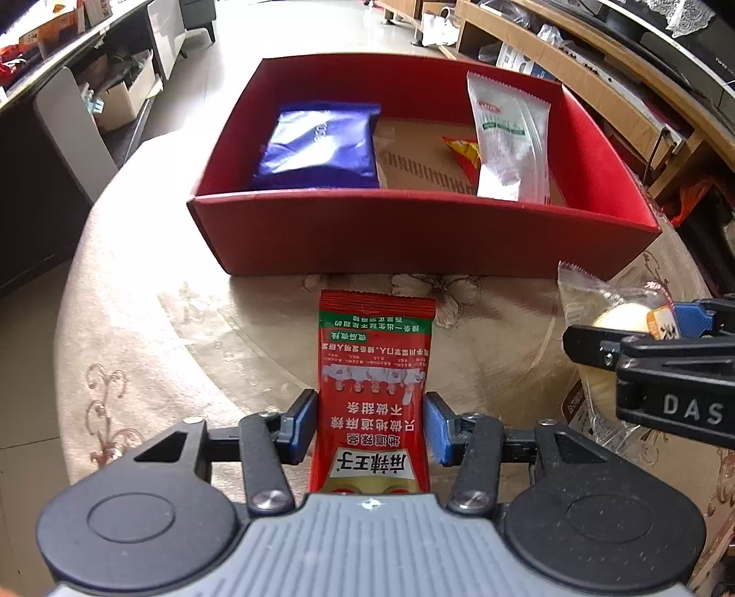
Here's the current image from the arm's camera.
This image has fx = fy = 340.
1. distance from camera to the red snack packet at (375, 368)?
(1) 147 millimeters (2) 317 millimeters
(1) 147 millimeters
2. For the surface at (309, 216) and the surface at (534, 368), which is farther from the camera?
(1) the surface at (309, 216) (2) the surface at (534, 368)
(2) the surface at (534, 368)
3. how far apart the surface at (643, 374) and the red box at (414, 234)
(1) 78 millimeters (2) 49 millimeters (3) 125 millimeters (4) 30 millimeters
(3) 125 millimeters
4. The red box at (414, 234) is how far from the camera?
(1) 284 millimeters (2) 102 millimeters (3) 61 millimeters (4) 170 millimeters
(4) 170 millimeters
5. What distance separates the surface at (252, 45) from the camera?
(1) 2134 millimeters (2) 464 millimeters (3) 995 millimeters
(3) 995 millimeters
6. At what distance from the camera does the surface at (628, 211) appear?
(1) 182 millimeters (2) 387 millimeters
(1) 182 millimeters
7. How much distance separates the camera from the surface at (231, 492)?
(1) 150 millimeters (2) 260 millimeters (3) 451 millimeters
(1) 150 millimeters
